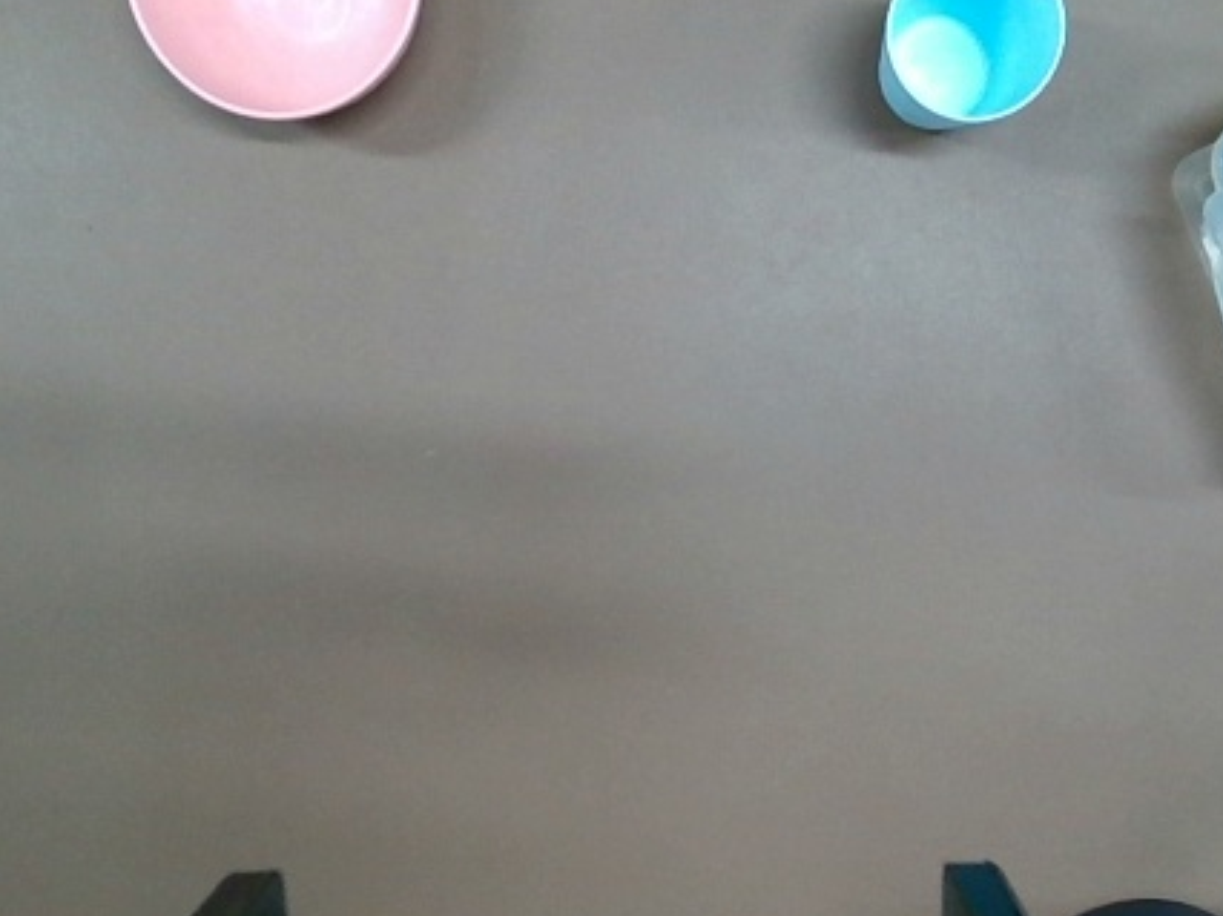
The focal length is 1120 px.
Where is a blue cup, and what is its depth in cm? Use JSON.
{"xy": [977, 27], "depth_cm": 53.5}
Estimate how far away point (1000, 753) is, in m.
0.60
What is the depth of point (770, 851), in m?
0.60
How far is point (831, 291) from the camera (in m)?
0.56
